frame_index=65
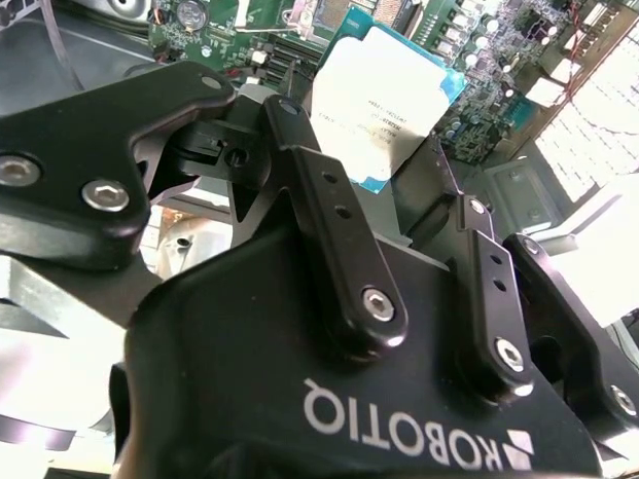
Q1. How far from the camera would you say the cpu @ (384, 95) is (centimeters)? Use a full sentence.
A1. From the look of it, the cpu @ (384, 95) is 14.0 centimeters from the camera.

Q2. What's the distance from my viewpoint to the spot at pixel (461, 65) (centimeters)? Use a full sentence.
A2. Along the camera's viewing axis, the spot at pixel (461, 65) is 31.7 centimeters out.

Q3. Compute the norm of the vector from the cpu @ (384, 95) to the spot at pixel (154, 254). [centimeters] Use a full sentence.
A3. The spot at pixel (154, 254) lies at a distance from the cpu @ (384, 95) of about 43.3 centimeters.

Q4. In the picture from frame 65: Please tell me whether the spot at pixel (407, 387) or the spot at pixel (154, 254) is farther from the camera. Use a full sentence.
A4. Of the two, the spot at pixel (407, 387) and the spot at pixel (154, 254), the farther is the spot at pixel (154, 254).

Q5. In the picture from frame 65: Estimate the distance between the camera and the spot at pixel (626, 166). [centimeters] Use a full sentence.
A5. From the look of it, the spot at pixel (626, 166) is 24.8 centimeters from the camera.

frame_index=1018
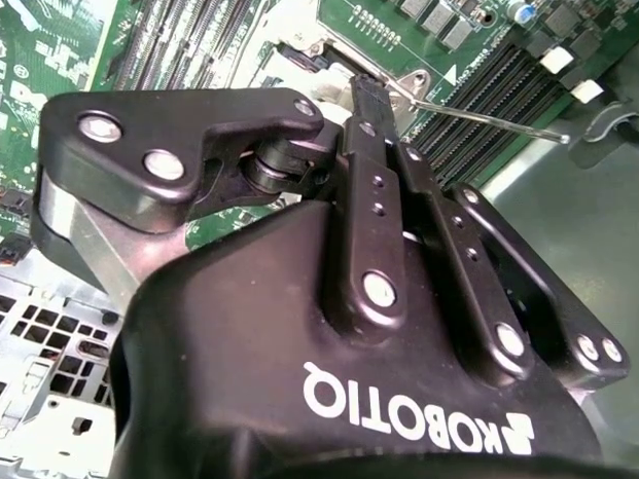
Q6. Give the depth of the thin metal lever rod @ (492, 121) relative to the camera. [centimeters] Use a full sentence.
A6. The depth at the thin metal lever rod @ (492, 121) is 17.7 centimeters.

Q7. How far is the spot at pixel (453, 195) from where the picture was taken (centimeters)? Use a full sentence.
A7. The depth at the spot at pixel (453, 195) is 11.1 centimeters.

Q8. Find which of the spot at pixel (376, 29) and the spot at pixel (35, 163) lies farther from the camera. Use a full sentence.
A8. Seen from the camera, of the spot at pixel (376, 29) and the spot at pixel (35, 163) the further one is the spot at pixel (35, 163).

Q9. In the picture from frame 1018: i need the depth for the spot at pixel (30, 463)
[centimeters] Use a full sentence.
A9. The spot at pixel (30, 463) is at a depth of 21.8 centimeters.

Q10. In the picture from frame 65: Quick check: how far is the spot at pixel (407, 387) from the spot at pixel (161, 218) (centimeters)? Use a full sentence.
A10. The spot at pixel (407, 387) and the spot at pixel (161, 218) are 45.1 centimeters apart.

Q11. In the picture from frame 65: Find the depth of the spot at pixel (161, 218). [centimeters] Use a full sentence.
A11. The range from the camera to the spot at pixel (161, 218) is 46.6 centimeters.

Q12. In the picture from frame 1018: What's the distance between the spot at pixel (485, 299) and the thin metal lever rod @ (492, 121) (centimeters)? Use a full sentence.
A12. A string stretched from the spot at pixel (485, 299) to the thin metal lever rod @ (492, 121) would measure 12.9 centimeters.

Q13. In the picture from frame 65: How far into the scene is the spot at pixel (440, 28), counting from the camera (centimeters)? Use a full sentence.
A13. In camera coordinates, the spot at pixel (440, 28) has a depth of 29.8 centimeters.

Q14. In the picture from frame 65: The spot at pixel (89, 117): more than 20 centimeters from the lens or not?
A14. No.

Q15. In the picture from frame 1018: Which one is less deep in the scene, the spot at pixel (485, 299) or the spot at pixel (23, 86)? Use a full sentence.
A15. Looking at the spot at pixel (485, 299) and the spot at pixel (23, 86), what sits nearer the lens is the spot at pixel (485, 299).

